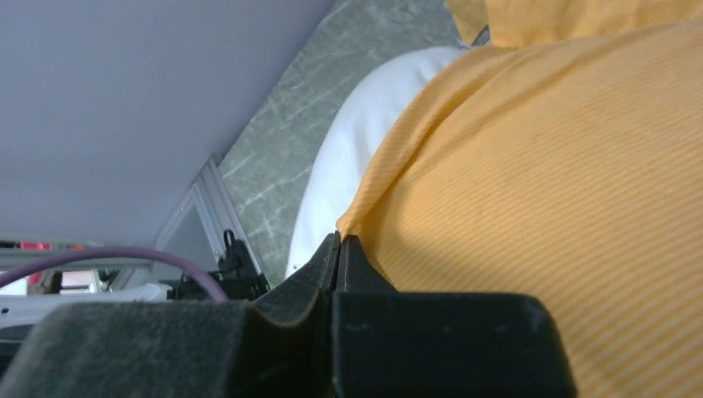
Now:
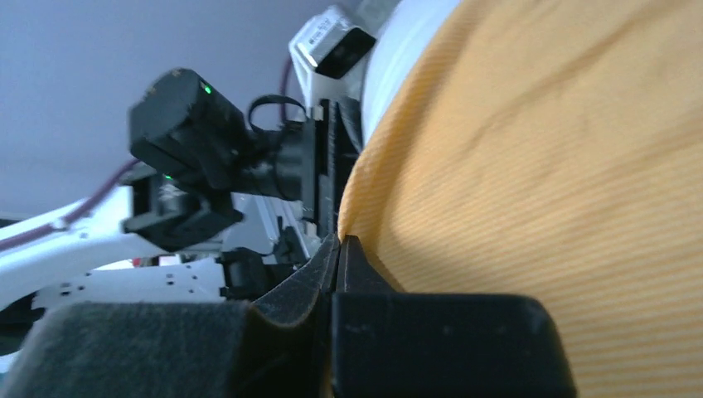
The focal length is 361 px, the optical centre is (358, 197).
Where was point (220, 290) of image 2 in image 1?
hidden
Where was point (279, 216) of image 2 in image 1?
[227, 230]
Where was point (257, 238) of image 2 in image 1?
[199, 254]
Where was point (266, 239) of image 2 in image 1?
[210, 253]
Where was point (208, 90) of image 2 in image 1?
moved
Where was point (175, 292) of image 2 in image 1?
hidden
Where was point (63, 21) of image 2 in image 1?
out of view
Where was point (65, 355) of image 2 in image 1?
on the gripper
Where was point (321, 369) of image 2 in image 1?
on the gripper
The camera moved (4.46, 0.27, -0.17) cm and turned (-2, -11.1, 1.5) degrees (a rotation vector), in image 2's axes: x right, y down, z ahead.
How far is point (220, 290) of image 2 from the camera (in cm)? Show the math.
Same point in image 1: hidden, so can't triangulate
Depth ≈ 48.5 cm
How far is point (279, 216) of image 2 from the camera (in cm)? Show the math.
Same point in image 1: (227, 230)
Lens distortion: small
With the camera's turn undone = (227, 230) rotated by (2, 11.1, -1.5) degrees = (303, 218)
Shift in x = 303 - 279 = 24 px
Pixels from centre = 303 - 358 = -55 px
Depth = (focal length * move right - pixels from centre * move ahead) / shift = (361 * 4.46 - (-55) * (-0.17)) / 24 = (1610.06 - 9.35) / 24 = 1600.71 / 24 = 66.7 cm
